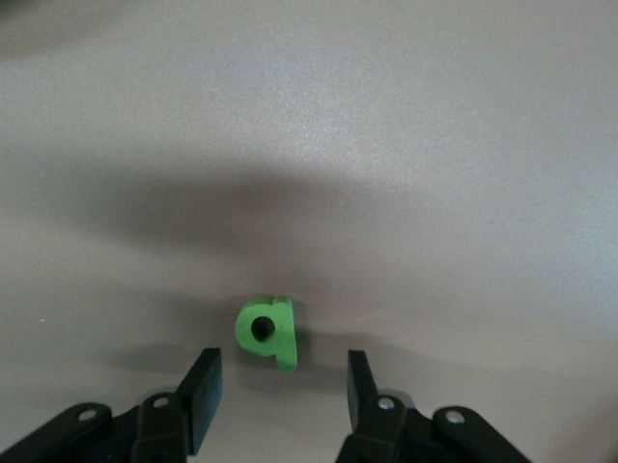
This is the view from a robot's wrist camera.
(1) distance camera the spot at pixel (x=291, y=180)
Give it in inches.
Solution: 6.2 in
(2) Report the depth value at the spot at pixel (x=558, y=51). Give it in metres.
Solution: 0.156 m
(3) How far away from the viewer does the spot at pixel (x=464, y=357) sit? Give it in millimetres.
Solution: 177 mm
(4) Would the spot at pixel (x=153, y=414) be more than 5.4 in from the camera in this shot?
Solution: No
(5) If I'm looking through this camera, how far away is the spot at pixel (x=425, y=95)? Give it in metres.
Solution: 0.155 m
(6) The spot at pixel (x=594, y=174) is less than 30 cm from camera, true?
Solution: Yes
